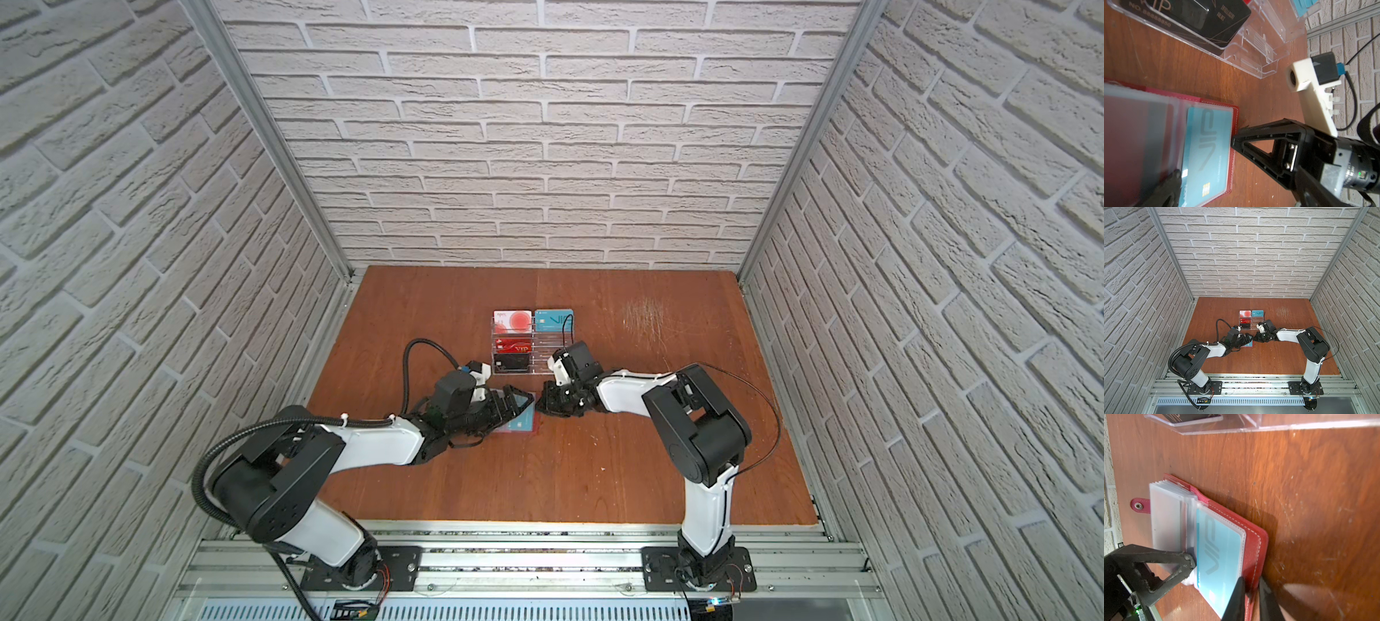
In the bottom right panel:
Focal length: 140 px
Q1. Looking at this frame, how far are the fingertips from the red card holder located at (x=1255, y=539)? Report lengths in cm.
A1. 3.4 cm.

